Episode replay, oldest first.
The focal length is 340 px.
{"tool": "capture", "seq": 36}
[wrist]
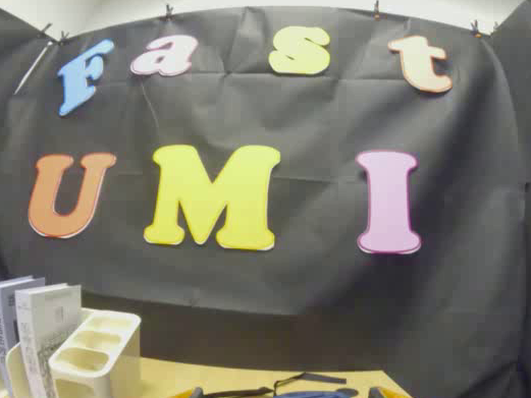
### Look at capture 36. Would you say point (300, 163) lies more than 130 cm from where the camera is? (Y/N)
N.

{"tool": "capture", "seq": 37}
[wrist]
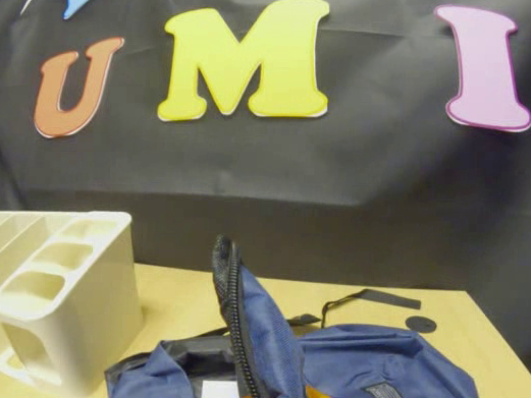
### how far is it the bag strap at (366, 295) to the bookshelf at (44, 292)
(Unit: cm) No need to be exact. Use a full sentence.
Taking depth into account, the bag strap at (366, 295) and the bookshelf at (44, 292) are 55 cm apart.

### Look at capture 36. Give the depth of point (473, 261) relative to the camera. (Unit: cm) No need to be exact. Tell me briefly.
The distance between the lens and point (473, 261) is 75 cm.

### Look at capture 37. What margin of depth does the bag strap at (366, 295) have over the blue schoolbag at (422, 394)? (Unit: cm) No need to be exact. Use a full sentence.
Relative to the blue schoolbag at (422, 394), the bag strap at (366, 295) is further back by 33 cm.

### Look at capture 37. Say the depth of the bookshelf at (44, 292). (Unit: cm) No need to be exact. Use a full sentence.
Looking through the camera, the bookshelf at (44, 292) is about 33 cm away.

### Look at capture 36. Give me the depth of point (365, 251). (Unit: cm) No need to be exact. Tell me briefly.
The z-distance from the camera to point (365, 251) is 79 cm.

